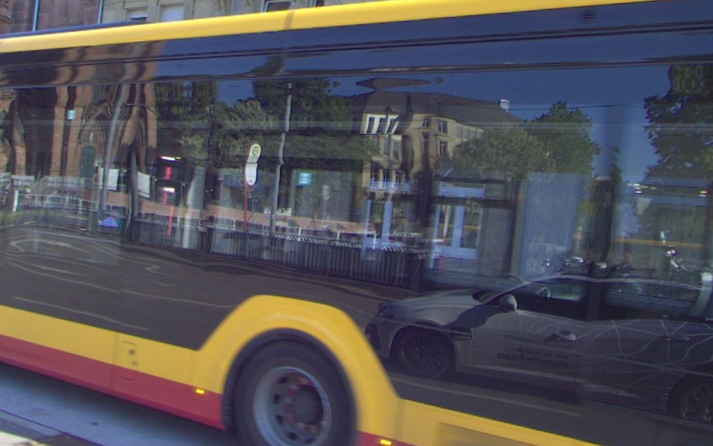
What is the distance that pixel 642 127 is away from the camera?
12.9 ft

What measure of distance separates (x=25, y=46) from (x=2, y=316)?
2.39 m

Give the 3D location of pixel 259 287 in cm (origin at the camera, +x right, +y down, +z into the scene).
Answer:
(-69, 44, 470)

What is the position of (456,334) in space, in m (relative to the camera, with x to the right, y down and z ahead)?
(0.57, 0.64, 4.08)

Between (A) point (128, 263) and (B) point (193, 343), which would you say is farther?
(A) point (128, 263)

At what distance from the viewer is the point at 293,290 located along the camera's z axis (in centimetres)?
455

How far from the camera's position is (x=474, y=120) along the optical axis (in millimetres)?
4271

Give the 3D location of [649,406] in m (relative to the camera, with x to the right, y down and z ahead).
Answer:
(1.48, 0.91, 3.62)

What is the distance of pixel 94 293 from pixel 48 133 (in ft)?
7.90

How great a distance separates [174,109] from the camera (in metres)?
5.15

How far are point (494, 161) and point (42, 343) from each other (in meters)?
4.26

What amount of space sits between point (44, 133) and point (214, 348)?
3.67 m

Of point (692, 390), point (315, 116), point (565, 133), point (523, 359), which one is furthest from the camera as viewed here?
point (315, 116)

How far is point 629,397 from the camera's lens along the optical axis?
12.0 ft

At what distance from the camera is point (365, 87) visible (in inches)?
171

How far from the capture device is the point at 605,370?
147 inches

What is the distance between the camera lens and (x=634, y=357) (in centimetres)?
368

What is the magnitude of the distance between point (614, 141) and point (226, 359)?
2.82 meters

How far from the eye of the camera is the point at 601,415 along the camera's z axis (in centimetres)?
376

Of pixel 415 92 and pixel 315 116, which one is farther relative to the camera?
pixel 315 116

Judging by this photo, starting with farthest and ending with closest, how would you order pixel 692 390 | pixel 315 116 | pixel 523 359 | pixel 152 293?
pixel 152 293, pixel 315 116, pixel 523 359, pixel 692 390

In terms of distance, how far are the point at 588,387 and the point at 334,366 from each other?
150 centimetres

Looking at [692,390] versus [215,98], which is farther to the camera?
[215,98]
